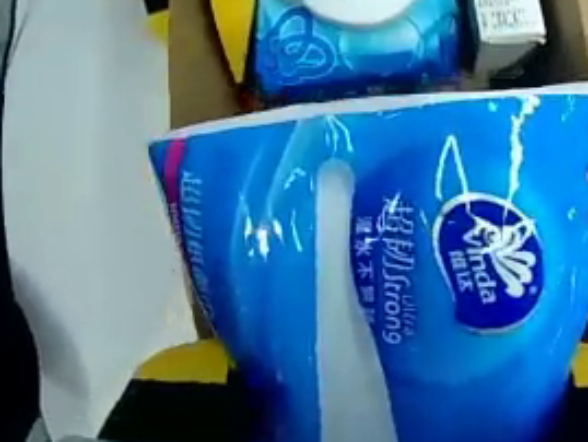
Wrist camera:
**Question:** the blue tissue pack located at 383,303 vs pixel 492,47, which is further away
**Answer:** pixel 492,47

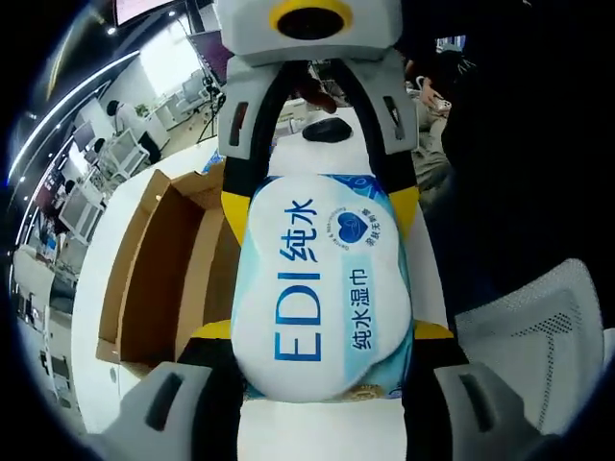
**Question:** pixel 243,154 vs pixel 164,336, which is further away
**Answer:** pixel 164,336

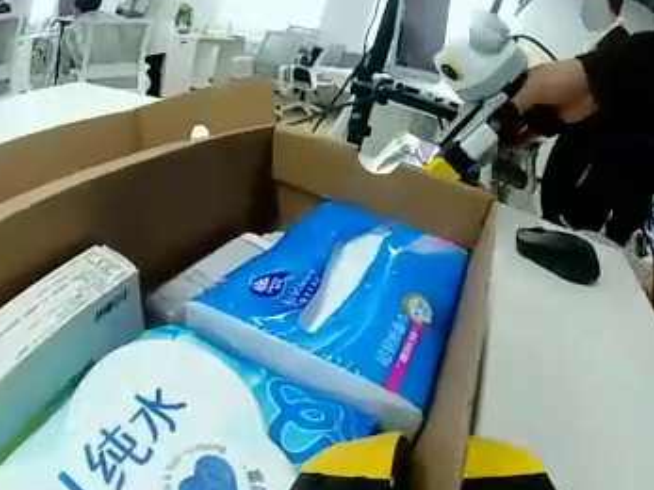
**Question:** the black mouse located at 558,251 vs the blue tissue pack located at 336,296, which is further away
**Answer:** the black mouse

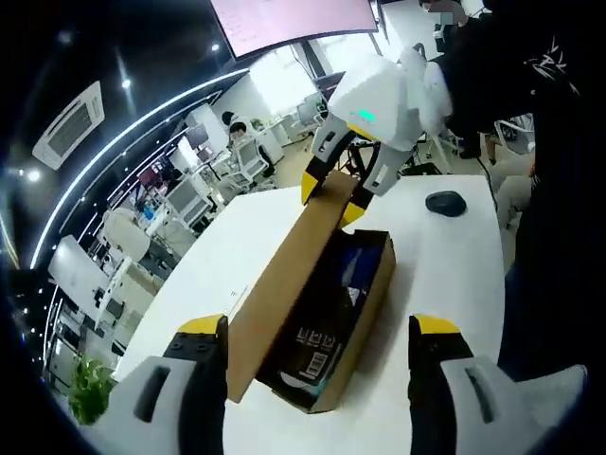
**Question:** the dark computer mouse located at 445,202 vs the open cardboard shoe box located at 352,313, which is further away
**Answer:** the dark computer mouse

